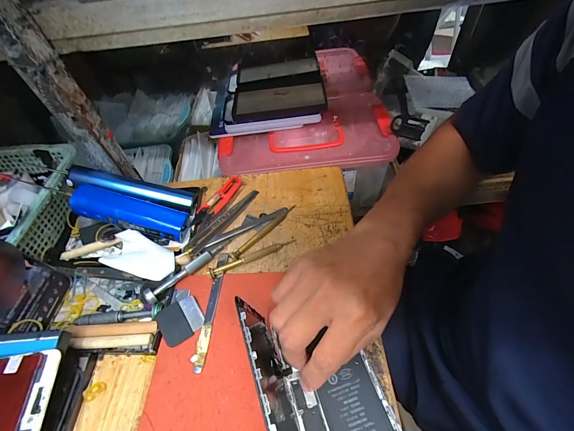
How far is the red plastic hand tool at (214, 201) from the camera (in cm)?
39.5
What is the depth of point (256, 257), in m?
0.334
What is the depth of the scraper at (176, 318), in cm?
29.6
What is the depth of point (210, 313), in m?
0.307
